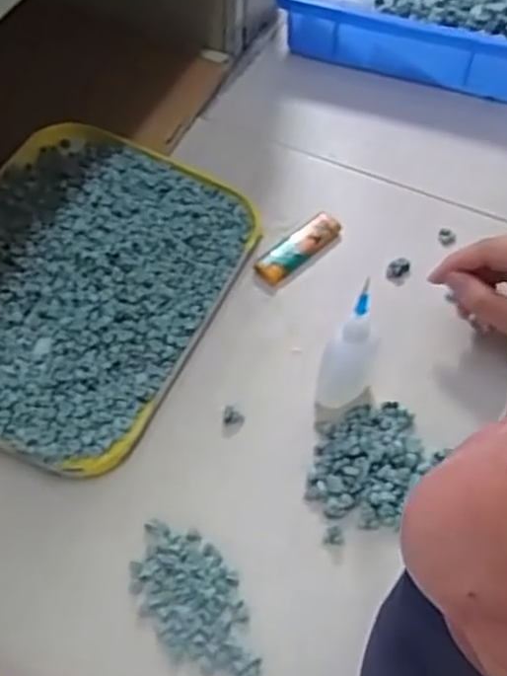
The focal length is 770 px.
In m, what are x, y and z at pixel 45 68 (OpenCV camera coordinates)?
(-0.179, -0.231, 0.661)

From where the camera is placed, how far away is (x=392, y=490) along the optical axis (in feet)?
1.57

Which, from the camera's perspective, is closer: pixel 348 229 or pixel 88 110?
pixel 348 229

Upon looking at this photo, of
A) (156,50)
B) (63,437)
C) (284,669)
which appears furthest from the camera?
(156,50)

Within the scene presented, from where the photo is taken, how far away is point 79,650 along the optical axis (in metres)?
0.42

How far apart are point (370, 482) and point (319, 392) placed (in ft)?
0.24

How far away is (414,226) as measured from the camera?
2.086 feet

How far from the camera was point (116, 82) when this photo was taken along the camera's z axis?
0.72 m

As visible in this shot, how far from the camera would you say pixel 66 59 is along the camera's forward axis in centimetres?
66.3

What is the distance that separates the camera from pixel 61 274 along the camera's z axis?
55.0cm

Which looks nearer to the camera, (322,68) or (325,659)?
(325,659)

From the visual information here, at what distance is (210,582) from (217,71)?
48.9 cm

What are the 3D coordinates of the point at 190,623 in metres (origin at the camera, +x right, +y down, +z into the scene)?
(-0.036, 0.163, 0.431)

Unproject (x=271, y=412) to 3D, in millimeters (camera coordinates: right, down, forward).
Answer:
(12, 51, 524)

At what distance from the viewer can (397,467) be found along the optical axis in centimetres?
48.7

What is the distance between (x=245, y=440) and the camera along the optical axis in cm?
50.9

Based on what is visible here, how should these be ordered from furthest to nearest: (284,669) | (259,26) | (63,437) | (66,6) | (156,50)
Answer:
(259,26) → (156,50) → (66,6) → (63,437) → (284,669)

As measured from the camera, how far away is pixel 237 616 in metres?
0.44

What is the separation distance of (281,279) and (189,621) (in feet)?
0.88

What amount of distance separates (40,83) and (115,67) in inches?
2.86

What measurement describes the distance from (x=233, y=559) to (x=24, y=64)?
448 mm

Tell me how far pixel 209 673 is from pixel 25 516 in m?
0.15

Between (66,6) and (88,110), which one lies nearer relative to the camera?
(66,6)
